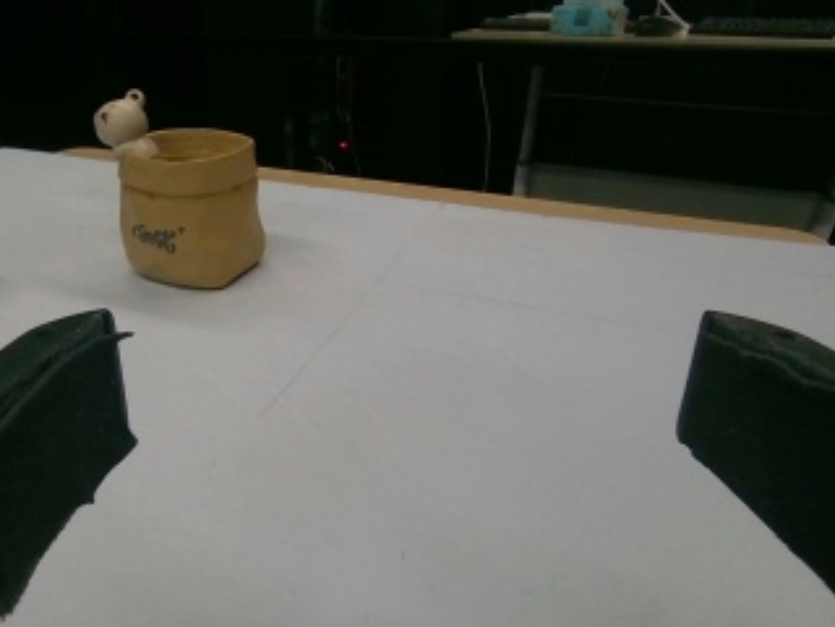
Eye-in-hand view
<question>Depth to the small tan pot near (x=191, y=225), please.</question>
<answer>Close to 0.309m.</answer>
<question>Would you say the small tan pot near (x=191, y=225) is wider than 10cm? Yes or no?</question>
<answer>no</answer>
